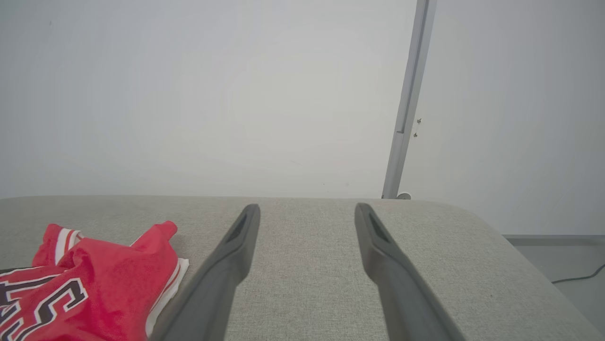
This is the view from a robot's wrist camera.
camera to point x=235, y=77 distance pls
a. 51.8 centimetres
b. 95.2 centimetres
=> a. 51.8 centimetres
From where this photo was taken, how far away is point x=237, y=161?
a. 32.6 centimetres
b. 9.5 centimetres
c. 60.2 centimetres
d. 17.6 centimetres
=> c. 60.2 centimetres
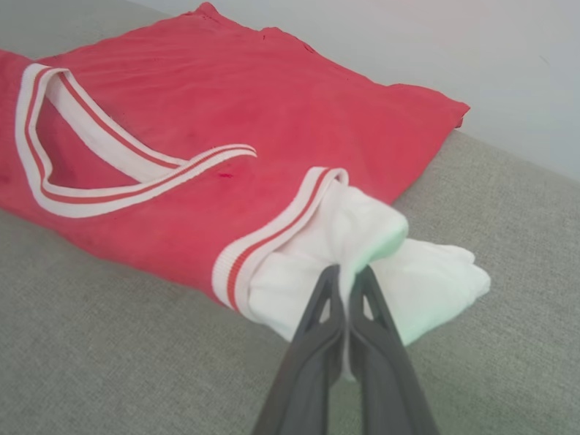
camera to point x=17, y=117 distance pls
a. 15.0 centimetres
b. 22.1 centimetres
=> b. 22.1 centimetres
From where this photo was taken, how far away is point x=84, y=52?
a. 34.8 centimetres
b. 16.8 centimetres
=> a. 34.8 centimetres
